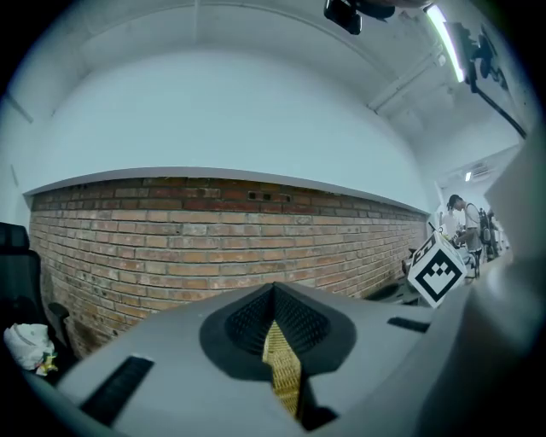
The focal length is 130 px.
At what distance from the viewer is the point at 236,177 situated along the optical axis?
54.2cm

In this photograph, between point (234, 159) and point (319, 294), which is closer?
point (319, 294)

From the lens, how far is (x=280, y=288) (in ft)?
0.320

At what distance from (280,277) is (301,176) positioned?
0.496 meters

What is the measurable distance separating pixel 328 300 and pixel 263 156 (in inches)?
21.92

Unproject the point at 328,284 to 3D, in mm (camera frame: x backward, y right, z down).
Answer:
(-680, 329, 383)

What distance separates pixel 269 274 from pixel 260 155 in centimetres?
54.1

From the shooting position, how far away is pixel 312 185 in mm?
648

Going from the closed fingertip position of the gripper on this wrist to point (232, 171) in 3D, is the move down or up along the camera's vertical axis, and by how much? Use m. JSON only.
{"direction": "up", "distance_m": 0.247}

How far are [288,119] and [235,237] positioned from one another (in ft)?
2.240

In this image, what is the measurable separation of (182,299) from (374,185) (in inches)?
51.81

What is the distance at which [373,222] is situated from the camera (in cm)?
90.6

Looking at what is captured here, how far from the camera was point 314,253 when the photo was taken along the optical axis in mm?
683

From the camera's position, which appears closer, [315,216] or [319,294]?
[319,294]

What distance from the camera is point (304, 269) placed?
0.651m

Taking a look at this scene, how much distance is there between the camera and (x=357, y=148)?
771mm

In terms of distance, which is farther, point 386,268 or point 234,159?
point 386,268

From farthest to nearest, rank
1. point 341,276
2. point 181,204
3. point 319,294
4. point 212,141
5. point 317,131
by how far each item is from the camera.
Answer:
point 341,276 → point 317,131 → point 181,204 → point 212,141 → point 319,294

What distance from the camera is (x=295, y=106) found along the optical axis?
0.646 m

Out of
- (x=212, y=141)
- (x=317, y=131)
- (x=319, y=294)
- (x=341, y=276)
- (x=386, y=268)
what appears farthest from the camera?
(x=386, y=268)

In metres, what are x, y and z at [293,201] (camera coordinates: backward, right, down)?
(-0.693, 0.113, -0.102)

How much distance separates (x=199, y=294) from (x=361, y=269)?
1008 millimetres

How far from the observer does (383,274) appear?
87.3 centimetres

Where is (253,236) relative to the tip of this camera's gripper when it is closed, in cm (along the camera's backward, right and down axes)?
(-48.9, -9.5, 2.7)

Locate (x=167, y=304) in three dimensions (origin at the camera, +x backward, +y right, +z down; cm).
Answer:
(-42.2, -46.9, 38.0)

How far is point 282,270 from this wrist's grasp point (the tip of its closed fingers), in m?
0.544

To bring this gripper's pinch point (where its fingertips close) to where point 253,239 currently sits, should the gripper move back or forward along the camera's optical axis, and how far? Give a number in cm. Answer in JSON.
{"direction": "forward", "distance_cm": 48.6}
